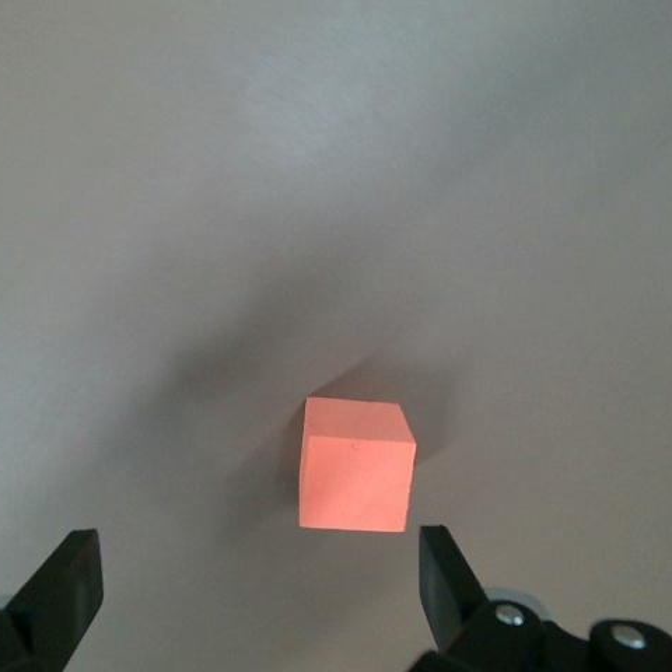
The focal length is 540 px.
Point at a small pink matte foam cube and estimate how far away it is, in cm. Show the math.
Pixel: (357, 454)
Edges: (352, 529), (362, 400)
Size in pixels = sqrt((362 - 352)**2 + (529 - 400)**2) = 129 px
Physical size ~ 8.0 cm
Distance from the camera = focal length * physical size / size in pixels = 540 * 8.0 / 129 = 33.5 cm
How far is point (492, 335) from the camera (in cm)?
34.5
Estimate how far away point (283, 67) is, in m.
0.30
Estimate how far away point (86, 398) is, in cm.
35.8
